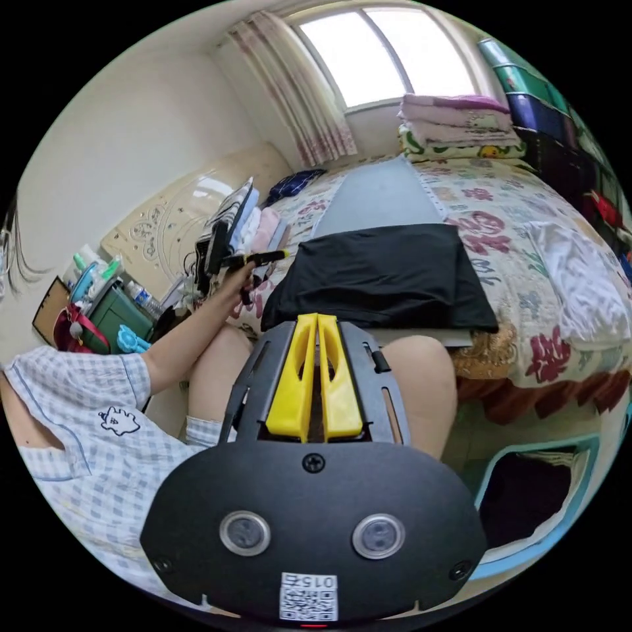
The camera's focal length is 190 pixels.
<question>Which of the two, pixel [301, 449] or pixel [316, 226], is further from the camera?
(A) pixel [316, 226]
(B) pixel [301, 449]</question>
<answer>A</answer>
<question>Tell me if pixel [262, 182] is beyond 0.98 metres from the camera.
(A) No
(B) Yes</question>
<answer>B</answer>
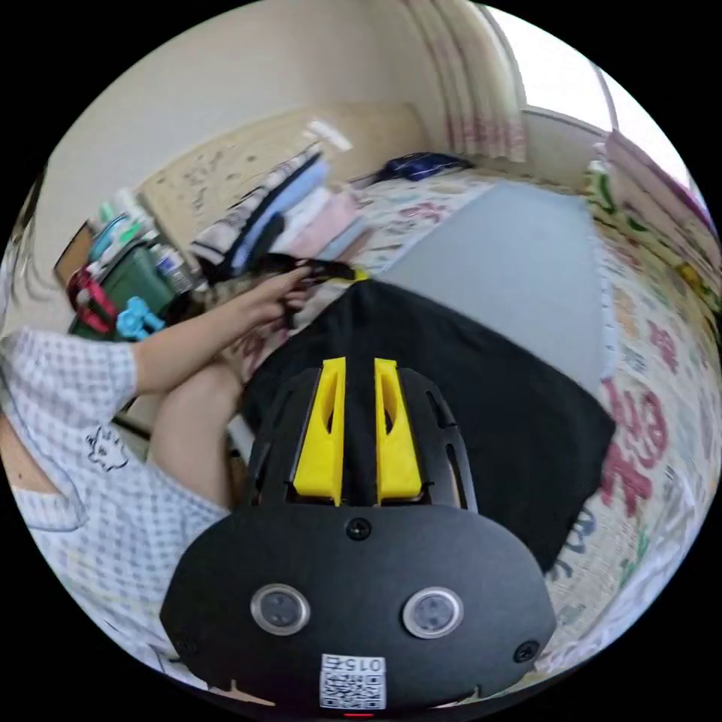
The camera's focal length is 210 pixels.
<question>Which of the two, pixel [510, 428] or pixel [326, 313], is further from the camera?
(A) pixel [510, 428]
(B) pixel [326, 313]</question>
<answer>B</answer>
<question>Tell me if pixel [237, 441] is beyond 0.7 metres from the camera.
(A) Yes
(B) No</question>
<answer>B</answer>
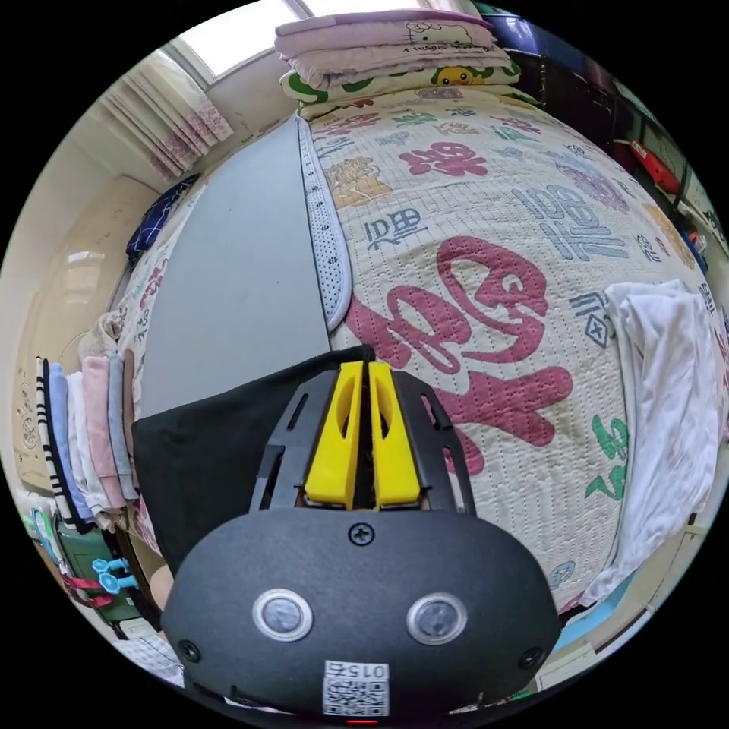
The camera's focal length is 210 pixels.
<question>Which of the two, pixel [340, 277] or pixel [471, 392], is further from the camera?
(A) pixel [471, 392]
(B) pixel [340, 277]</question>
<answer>B</answer>
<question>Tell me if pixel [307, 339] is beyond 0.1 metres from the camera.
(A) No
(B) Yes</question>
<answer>B</answer>
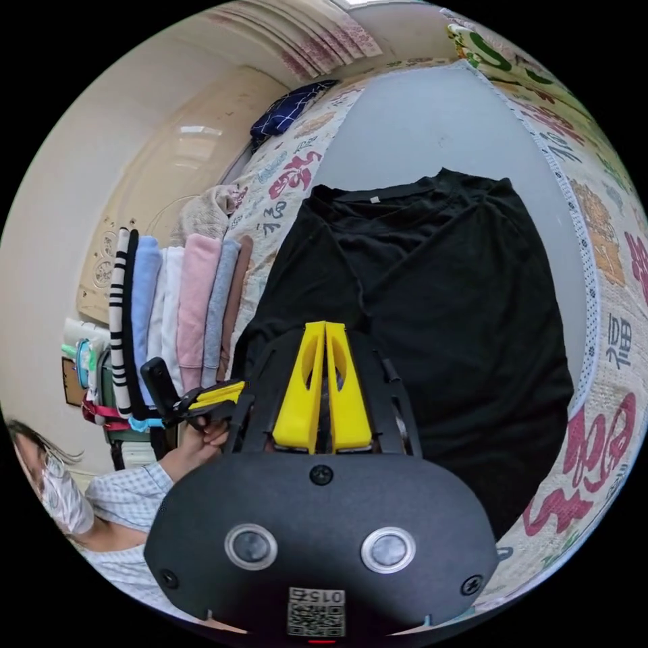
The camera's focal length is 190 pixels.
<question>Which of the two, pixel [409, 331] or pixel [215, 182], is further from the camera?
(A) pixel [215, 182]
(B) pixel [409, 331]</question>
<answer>A</answer>
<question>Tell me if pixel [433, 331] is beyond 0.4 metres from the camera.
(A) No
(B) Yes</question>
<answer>A</answer>
